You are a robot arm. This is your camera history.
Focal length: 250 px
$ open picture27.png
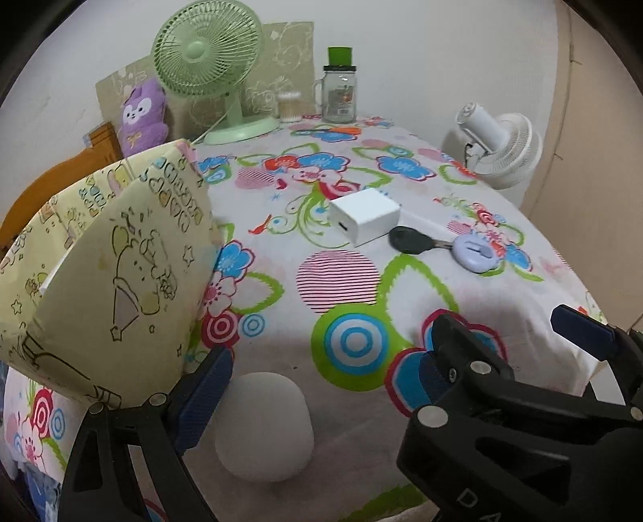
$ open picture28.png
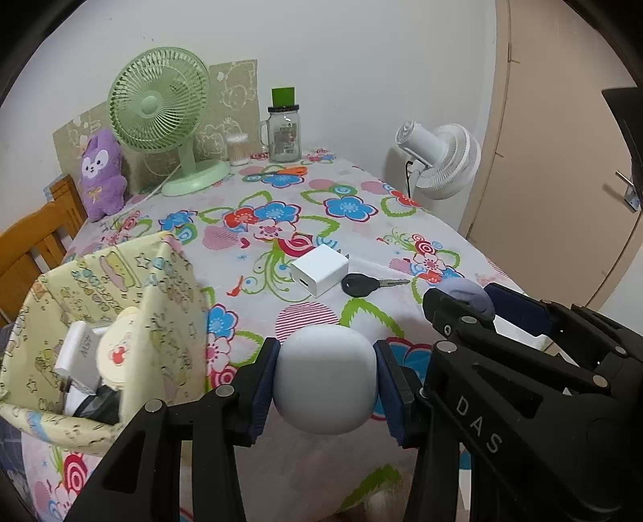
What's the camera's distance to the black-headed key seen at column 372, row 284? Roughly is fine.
25 cm
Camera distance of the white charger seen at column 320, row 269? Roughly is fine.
23 cm
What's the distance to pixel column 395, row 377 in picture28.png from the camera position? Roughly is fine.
8 cm
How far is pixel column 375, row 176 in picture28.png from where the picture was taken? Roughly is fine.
84 cm
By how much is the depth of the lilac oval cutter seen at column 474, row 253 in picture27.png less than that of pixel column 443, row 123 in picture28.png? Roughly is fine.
61 cm
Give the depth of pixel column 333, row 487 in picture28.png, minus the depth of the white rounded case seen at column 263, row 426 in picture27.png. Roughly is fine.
3 cm
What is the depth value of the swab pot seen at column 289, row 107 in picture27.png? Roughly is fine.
46 cm
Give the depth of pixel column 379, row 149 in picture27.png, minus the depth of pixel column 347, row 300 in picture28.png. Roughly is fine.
10 cm
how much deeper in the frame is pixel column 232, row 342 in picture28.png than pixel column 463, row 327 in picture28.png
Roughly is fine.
12 cm
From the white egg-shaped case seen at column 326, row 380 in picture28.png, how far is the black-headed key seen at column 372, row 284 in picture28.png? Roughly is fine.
17 cm
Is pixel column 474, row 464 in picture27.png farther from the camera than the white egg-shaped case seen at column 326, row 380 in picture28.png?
No
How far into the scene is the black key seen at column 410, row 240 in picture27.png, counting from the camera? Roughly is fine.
19 cm
